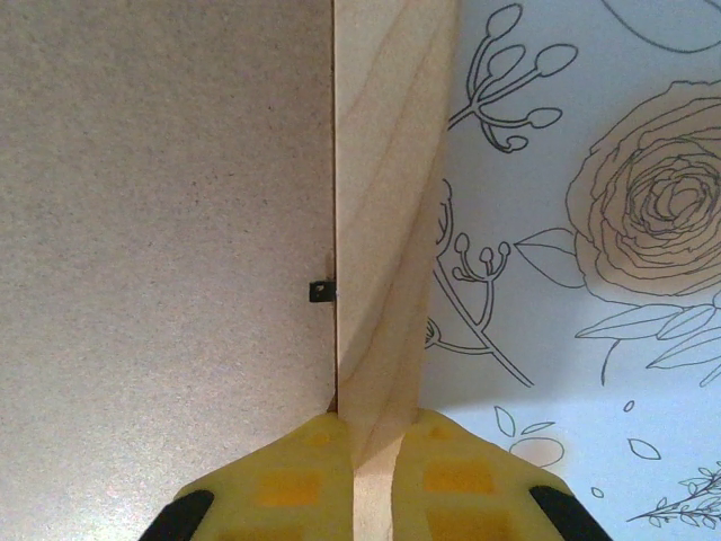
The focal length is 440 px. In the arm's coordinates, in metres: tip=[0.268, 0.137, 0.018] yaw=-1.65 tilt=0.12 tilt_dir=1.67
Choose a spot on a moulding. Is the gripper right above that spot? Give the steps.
Moulding: at (389, 225)
Going straight down, the gripper lands at: (373, 403)
Gap right in the picture ≈ 0.003 m
Gap up in the picture ≈ 0.045 m
Picture right, in the arm's axes = (cos(yaw), sin(yaw)) = (cos(-1.65), sin(-1.65)) = (-0.079, -0.997)
Picture up, in the arm's axes = (-sin(yaw), cos(yaw)) = (0.997, -0.079)
Move = gap right × picture right + gap up × picture up = 0.003 × (-0.079, -0.997) + 0.045 × (0.997, -0.079) = (0.045, -0.007) m
Target = tip + move = (0.268, 0.137) + (0.045, -0.007) = (0.313, 0.130) m
Length of the move = √(0.045² + (-0.007)²) = 0.046 m
Lined up (within 0.02 m)? 0.046 ≥ 0.02, so no
